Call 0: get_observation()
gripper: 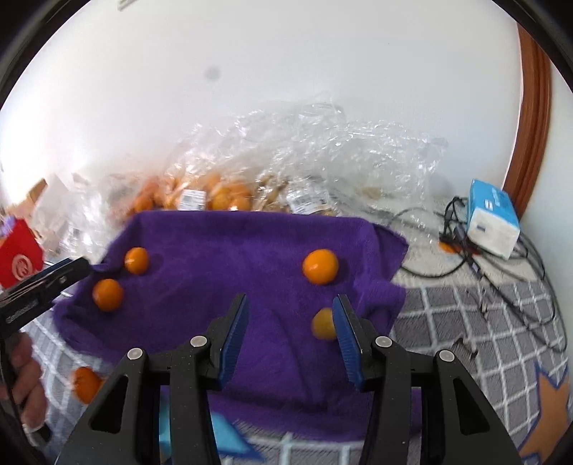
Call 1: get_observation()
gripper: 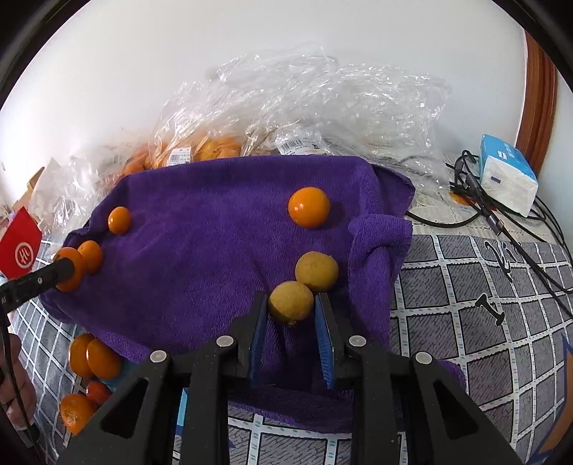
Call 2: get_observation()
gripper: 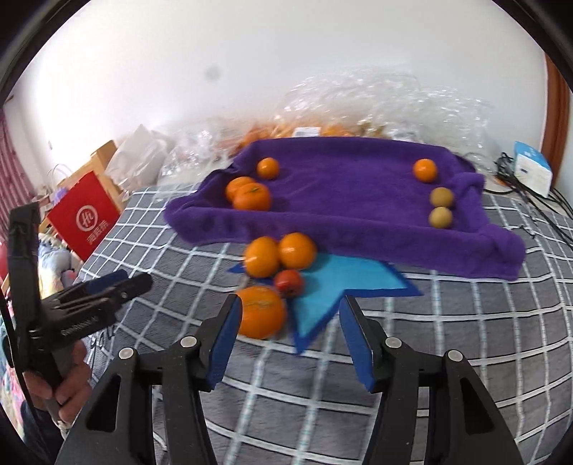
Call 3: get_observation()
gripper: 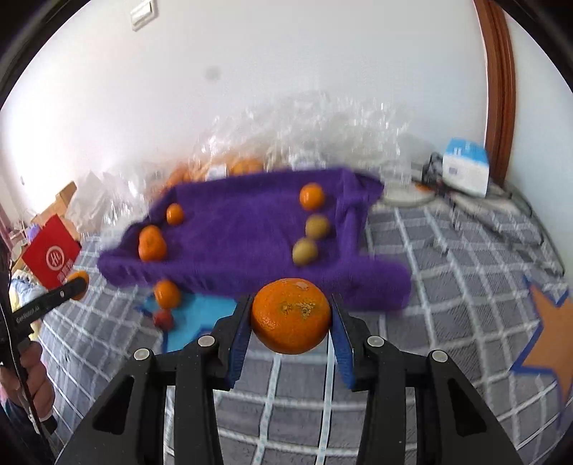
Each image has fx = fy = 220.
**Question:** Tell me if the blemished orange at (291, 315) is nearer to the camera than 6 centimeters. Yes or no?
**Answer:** No.

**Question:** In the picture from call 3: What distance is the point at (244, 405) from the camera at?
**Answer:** About 13.0 centimeters.

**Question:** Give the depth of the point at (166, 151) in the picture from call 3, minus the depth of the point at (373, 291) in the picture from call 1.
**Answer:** 38.4 centimeters.

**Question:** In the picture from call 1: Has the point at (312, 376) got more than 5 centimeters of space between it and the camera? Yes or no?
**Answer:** Yes.

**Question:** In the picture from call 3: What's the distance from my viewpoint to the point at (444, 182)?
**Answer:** About 29.5 centimeters.

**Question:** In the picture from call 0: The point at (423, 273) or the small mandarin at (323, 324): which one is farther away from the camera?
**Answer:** The point at (423, 273).

